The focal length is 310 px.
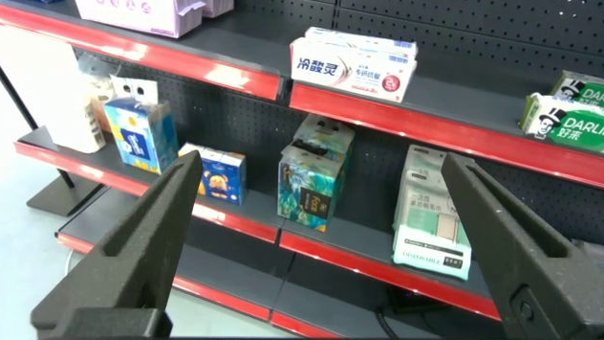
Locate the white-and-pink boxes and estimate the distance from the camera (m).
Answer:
(354, 62), 0.492 m

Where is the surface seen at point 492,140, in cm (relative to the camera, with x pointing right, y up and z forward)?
(29.0, 4.5, 47.3)

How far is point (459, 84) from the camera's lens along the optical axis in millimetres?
582

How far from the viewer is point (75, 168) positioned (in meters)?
0.87

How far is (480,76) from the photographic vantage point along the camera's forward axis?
0.62 metres

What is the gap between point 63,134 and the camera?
2.874 feet

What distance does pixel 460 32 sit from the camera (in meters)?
0.66

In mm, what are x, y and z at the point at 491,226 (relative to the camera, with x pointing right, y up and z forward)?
(60, -18, 98)

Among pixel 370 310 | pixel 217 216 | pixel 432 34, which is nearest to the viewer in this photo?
pixel 432 34

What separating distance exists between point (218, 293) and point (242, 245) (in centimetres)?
19.0

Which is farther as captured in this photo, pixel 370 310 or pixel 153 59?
pixel 370 310

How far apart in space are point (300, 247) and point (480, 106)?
0.49 m

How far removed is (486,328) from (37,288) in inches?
60.93

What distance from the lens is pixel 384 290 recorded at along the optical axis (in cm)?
107.6

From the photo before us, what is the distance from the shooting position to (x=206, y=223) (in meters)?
1.18

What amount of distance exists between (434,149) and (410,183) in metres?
0.15

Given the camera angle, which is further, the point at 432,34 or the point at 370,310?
the point at 370,310

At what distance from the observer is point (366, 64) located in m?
0.49
